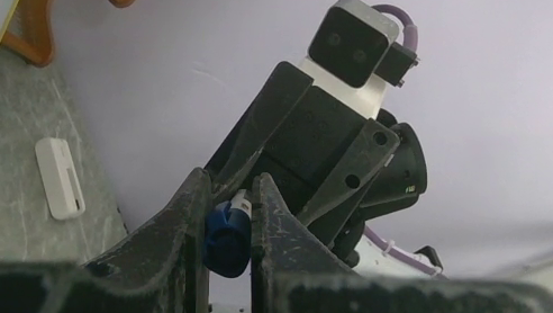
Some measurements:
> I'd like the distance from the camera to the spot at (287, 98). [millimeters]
265 millimeters
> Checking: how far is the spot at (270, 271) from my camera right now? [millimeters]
76 millimeters
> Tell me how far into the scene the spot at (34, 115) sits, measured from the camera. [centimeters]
62.2 centimeters
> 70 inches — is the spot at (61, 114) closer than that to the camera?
yes
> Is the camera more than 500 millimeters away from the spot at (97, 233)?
yes
